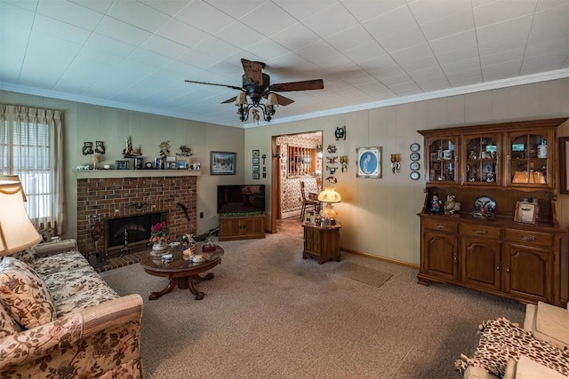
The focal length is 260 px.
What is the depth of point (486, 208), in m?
3.42
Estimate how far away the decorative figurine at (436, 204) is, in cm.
362.3
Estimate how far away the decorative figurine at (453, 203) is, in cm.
351.2
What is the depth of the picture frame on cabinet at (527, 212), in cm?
296.5
